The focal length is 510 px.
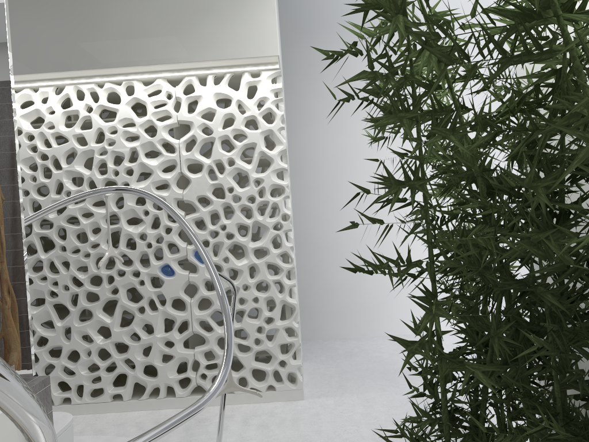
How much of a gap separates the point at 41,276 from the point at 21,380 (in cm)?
438

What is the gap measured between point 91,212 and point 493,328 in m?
4.05

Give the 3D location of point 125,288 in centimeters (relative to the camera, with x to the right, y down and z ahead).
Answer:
(-161, 64, 483)

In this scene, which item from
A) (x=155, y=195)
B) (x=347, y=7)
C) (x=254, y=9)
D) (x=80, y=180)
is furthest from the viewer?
(x=347, y=7)

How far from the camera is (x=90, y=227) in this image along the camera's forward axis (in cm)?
482

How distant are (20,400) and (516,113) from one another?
191 cm

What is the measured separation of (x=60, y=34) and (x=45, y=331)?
8.89 feet

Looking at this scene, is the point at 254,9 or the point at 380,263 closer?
the point at 380,263

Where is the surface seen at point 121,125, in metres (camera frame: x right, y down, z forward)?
(-1.64, -0.90, 4.83)

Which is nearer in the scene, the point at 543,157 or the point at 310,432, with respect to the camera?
the point at 543,157

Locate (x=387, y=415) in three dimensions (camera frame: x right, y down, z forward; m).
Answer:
(0.79, 1.64, 4.29)

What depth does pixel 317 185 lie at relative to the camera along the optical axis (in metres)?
7.04

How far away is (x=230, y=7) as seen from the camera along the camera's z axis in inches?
172

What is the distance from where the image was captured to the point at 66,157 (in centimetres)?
485

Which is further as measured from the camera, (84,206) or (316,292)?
(316,292)

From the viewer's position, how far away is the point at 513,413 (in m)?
1.80

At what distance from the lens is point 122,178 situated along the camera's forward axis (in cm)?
479

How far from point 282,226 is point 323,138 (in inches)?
102

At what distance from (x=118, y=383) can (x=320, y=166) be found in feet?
12.2

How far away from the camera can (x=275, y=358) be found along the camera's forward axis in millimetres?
4810

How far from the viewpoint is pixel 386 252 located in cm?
704

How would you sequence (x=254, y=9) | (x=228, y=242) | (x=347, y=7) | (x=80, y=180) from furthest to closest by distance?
(x=347, y=7) > (x=80, y=180) > (x=228, y=242) > (x=254, y=9)

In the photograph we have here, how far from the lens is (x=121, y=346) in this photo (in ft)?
19.0
